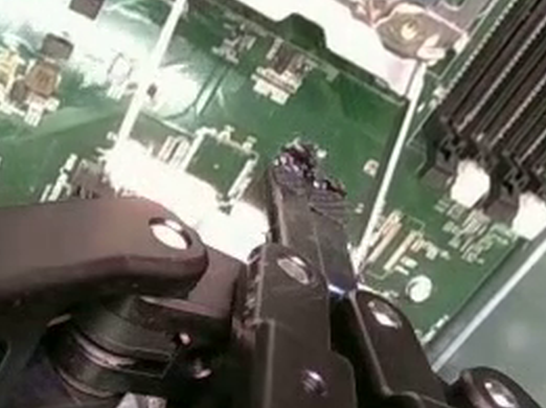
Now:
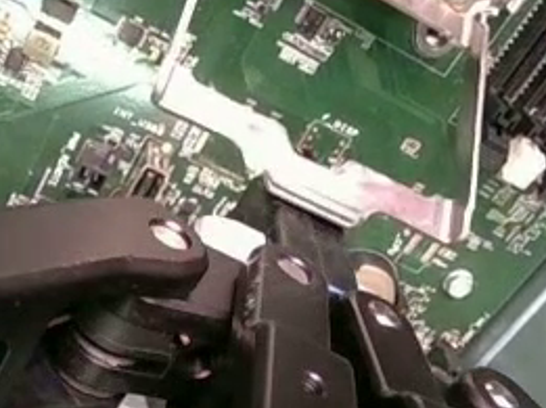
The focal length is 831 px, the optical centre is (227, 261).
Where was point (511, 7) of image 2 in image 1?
[458, 46]
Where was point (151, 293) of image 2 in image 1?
on the gripper
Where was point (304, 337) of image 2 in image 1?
on the gripper
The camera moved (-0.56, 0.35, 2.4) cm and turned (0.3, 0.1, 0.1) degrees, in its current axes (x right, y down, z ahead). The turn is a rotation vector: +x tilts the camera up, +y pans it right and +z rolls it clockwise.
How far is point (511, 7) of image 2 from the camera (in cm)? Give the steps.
Same point in image 1: (458, 46)
Lens distortion: small
Without the rotation = (458, 46) rotated by (-0.3, -0.1, -0.1) degrees = (456, 50)
Disparity in x = 456 − 511 = -55 px
Pixels from centre = 456 − 227 = 229 px
Depth = (focal length × move right − pixels from centre × move ahead) ÷ disparity = (831 × (-0.56) − 229 × 2.4) ÷ (-55) = (-465.36 − 549.6) ÷ (-55) = -1014.96 ÷ (-55) = 18.5 cm
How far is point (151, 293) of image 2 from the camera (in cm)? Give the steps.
Same point in image 1: it moves with the camera, so can't triangulate
Depth ≈ 11.0 cm
